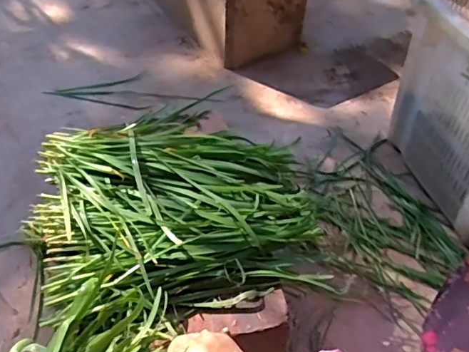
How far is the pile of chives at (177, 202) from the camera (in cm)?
65.0
